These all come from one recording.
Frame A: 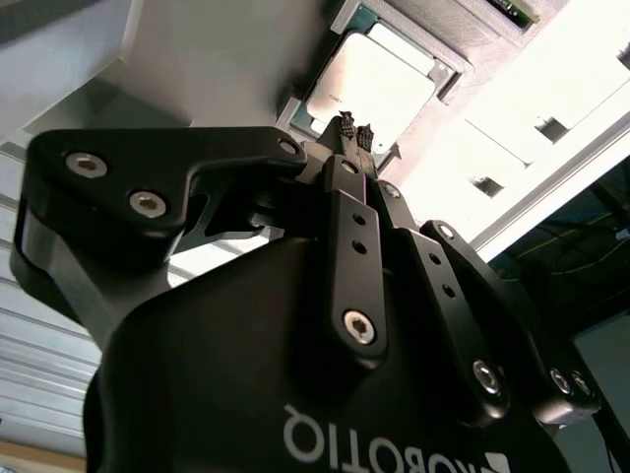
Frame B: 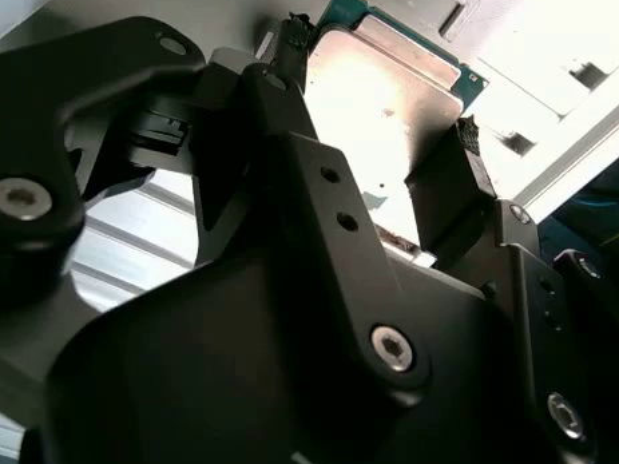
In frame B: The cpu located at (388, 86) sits 155 mm from the camera.
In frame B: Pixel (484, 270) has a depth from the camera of 117 mm.
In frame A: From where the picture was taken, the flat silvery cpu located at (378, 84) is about 159 mm away.
